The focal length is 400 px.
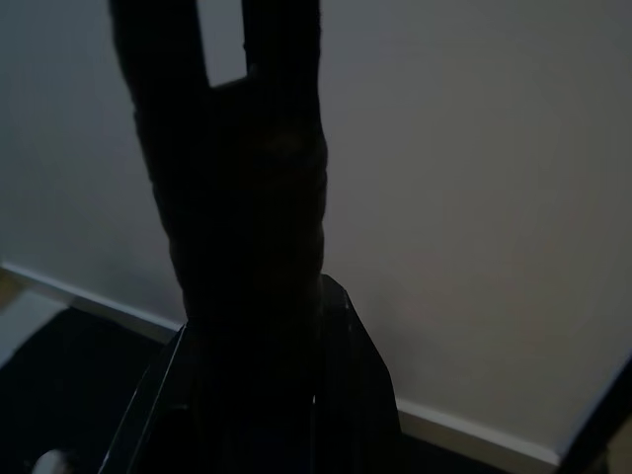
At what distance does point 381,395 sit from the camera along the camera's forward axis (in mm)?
64

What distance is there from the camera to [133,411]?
2.56 inches

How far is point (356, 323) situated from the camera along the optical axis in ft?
0.250

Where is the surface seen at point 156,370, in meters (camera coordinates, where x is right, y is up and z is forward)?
(-0.028, -0.024, 0.070)

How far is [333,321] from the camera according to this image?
0.074 meters

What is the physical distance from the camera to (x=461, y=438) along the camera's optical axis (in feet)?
2.071

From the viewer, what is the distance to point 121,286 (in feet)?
2.623

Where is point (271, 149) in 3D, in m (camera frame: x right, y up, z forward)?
(-0.007, 0.013, 0.064)

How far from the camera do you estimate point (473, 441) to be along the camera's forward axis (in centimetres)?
62.3

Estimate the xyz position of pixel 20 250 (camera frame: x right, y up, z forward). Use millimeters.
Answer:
(-660, -40, 888)

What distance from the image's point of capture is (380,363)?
0.070 meters

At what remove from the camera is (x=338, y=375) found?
0.065 metres
